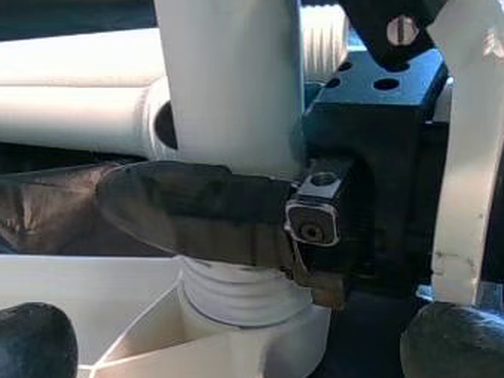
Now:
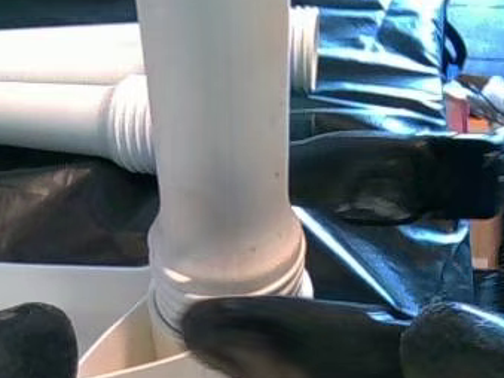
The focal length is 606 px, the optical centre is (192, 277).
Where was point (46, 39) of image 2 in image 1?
[83, 45]
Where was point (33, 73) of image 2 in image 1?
[71, 78]
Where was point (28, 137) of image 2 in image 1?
[67, 139]
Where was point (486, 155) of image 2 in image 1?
moved
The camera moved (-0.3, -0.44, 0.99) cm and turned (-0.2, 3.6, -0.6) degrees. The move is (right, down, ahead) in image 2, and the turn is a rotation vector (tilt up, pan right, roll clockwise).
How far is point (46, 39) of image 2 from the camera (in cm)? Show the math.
Match in image 1: (83, 45)
Lens distortion: small
Corrected for the turn = (83, 45) rotated by (0.2, -3.6, 0.6) degrees = (46, 38)
Shift in y = 38 - 39 = -1 px, too small to triangulate
Estimated depth ≈ 32.6 cm
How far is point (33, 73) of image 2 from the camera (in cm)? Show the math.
Match in image 1: (71, 78)
Lens distortion: small
Corrected for the turn = (71, 78) rotated by (0.2, -3.6, 0.6) degrees = (33, 71)
Shift in y = 71 - 73 = -2 px, too small to triangulate
Estimated depth ≈ 30.6 cm
